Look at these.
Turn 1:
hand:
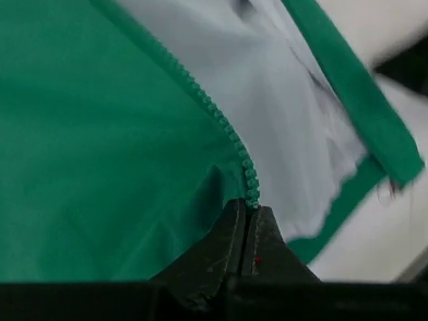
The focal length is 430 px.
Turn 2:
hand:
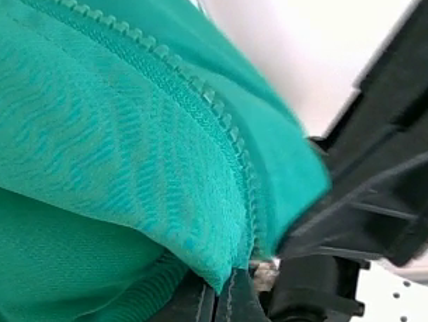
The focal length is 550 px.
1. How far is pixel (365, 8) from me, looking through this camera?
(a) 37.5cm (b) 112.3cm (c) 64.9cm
c
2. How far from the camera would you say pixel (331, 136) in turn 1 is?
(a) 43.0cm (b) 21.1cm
a
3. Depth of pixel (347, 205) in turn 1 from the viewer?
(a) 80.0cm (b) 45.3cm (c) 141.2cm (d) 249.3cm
b
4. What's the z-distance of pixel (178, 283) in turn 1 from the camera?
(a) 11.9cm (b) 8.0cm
b
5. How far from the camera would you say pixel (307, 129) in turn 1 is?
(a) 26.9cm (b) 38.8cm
b
